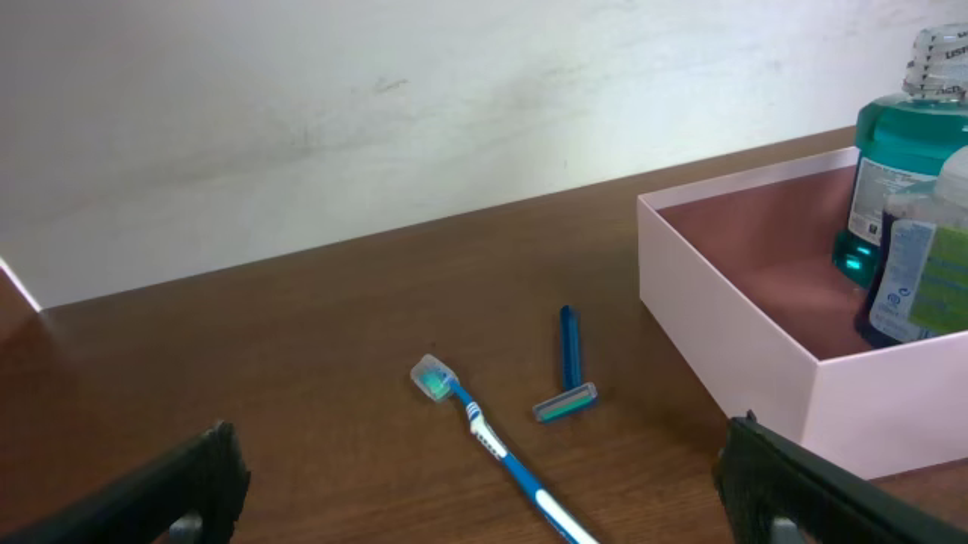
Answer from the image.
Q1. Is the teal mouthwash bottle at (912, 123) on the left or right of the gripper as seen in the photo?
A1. Right!

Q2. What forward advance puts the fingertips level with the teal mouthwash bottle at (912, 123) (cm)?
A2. Approximately 23 centimetres.

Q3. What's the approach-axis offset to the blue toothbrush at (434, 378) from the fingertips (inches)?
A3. 8 inches along the approach axis.

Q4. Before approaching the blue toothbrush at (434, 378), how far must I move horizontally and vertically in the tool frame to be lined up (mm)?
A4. Move the gripper 36 millimetres left and 152 millimetres down.

